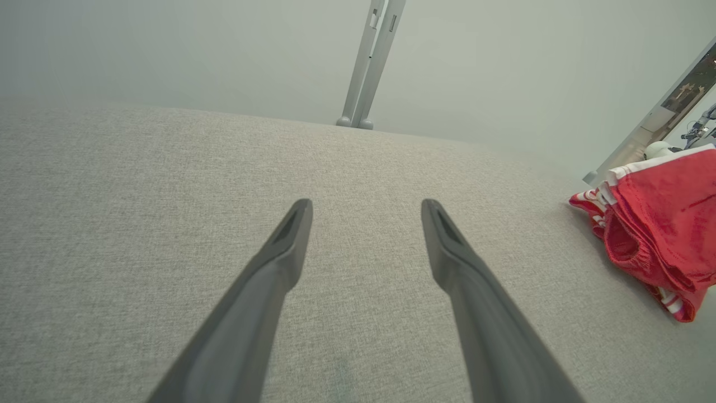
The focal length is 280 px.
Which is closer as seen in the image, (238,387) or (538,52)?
(238,387)

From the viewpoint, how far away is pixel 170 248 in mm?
183

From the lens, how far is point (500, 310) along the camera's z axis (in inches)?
2.48

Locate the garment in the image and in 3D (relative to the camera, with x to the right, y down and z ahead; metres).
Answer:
(665, 224), at (0.362, 0.039, 0.304)

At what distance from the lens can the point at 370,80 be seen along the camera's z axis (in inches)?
27.68

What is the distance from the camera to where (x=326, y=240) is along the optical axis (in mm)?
225

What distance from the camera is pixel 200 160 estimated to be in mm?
259

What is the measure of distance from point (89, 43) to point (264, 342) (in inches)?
28.39

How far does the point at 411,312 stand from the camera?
19.9 cm

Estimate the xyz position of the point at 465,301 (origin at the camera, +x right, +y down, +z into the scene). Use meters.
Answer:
(0.027, 0.028, 0.068)

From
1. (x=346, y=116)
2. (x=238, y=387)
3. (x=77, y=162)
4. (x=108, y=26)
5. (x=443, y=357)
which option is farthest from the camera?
(x=346, y=116)

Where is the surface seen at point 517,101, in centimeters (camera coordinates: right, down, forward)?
(49.4, -28.4, 84.4)

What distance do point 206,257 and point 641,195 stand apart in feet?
1.59

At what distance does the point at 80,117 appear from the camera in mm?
268

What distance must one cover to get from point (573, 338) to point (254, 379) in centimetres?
28.1

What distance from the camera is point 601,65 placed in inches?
32.16

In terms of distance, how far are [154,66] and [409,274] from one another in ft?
2.14
